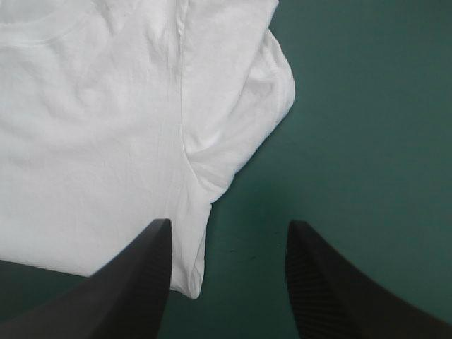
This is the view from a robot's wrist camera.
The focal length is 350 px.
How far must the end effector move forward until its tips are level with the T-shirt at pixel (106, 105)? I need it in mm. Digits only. 222
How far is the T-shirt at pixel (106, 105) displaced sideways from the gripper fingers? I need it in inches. left 4.5
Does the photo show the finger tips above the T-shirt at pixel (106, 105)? no
